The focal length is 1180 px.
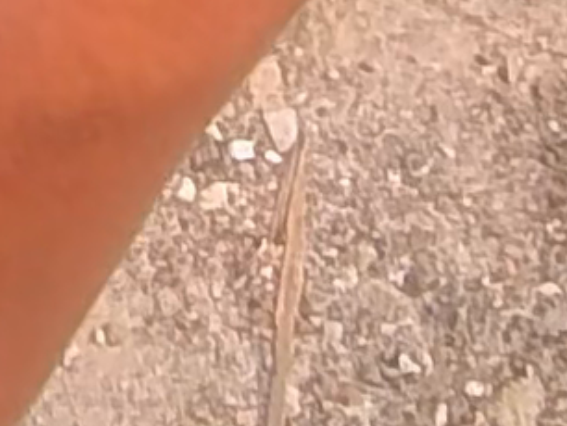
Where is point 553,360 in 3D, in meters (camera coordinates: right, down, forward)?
(0.129, 0.071, 0.566)

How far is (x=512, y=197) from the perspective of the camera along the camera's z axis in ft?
1.98

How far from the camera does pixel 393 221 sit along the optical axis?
23.63 inches

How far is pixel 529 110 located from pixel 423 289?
116 mm

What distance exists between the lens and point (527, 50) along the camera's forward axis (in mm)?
639

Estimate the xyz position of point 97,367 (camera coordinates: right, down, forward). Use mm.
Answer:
(-90, 75, 562)

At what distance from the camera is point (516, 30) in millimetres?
646

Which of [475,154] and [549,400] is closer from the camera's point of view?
[549,400]

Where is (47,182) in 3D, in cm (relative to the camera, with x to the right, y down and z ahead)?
(-2.5, -0.3, 12.4)

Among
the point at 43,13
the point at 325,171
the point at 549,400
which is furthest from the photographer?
the point at 325,171

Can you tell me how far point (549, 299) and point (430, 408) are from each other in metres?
0.08

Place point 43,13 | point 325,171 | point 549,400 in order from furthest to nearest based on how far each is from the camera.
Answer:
1. point 325,171
2. point 549,400
3. point 43,13

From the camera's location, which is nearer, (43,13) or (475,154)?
(43,13)

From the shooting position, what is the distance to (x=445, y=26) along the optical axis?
2.123 ft

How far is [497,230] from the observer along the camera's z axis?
1.957 feet

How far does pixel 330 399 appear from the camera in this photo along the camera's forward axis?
56.0 centimetres

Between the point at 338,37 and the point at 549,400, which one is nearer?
the point at 549,400

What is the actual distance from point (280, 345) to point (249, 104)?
136 millimetres

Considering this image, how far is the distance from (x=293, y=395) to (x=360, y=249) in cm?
8.4

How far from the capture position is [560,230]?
0.59 m

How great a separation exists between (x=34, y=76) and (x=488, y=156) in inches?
20.36

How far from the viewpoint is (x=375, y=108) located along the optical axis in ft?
2.07

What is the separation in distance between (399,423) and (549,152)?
16.4cm
